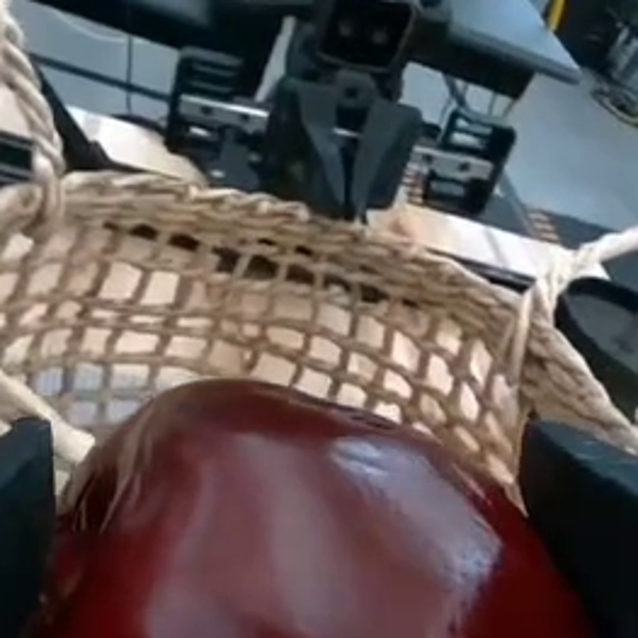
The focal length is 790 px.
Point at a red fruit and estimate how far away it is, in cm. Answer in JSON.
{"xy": [309, 593], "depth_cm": 7.5}
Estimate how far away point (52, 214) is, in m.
0.318
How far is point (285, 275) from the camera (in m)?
0.417
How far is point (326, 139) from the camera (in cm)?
39.1
